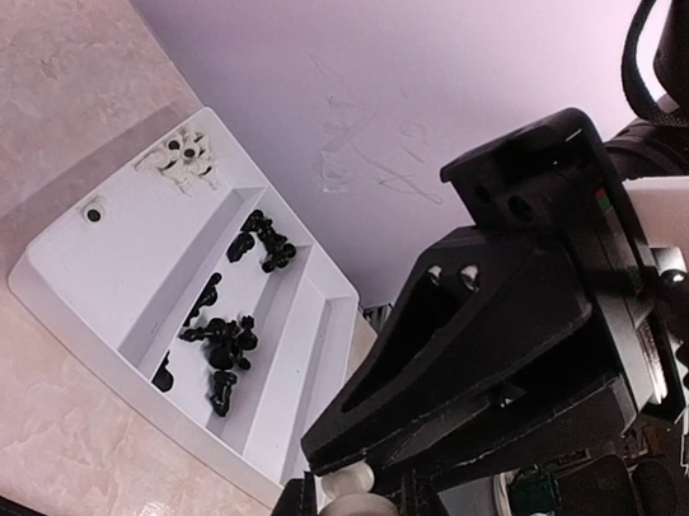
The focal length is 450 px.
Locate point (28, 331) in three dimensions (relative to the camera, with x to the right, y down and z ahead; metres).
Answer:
(-0.179, 0.040, 0.209)

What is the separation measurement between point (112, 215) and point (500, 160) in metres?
0.276

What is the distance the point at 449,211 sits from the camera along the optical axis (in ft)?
1.911

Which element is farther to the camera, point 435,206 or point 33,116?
point 435,206

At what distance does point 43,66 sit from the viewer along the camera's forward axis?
0.932 ft

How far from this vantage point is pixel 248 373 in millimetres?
327

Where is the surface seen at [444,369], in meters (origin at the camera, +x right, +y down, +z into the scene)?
(0.022, 0.025, 0.097)

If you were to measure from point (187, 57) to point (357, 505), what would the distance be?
1.875 feet

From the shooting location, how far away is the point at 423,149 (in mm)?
544

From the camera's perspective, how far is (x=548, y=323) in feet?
0.300

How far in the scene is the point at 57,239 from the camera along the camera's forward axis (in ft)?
0.810

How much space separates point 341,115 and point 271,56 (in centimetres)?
11.4

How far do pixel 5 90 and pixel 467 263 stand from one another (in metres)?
0.330

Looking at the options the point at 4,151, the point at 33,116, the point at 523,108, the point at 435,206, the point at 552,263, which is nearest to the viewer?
the point at 552,263

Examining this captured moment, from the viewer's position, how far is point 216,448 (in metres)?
0.256

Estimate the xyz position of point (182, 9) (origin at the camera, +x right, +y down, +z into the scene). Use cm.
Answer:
(-20.5, -31.5, 48.4)

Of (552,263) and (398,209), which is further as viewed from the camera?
(398,209)

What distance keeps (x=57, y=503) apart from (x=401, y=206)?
1.672 ft

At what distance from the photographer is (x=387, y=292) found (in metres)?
0.663

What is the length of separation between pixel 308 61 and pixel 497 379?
19.47 inches

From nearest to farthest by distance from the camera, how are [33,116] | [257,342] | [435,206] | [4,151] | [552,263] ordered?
[552,263] < [4,151] < [33,116] < [257,342] < [435,206]

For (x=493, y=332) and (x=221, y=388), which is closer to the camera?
(x=493, y=332)

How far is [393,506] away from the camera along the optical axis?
0.082 m
